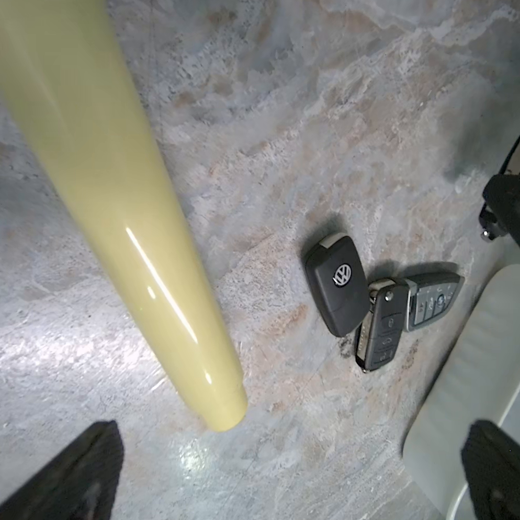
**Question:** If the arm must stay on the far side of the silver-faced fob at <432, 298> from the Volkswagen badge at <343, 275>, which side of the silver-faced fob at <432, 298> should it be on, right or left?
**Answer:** Right

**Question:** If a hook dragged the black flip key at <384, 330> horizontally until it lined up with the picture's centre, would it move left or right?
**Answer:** Left

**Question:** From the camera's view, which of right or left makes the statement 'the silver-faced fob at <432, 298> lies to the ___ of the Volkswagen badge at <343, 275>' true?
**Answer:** Right

